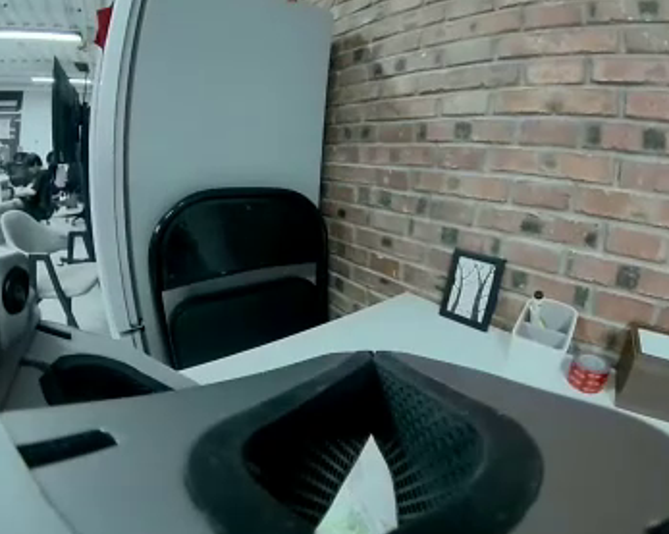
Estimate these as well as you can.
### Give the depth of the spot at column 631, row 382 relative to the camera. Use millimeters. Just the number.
282

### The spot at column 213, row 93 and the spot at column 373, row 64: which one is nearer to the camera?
spot at column 213, row 93

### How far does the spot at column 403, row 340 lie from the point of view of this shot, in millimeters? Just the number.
532

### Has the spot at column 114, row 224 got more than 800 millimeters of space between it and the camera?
No.

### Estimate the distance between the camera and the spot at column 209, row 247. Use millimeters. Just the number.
617

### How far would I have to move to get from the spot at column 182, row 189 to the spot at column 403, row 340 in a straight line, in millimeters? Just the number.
544

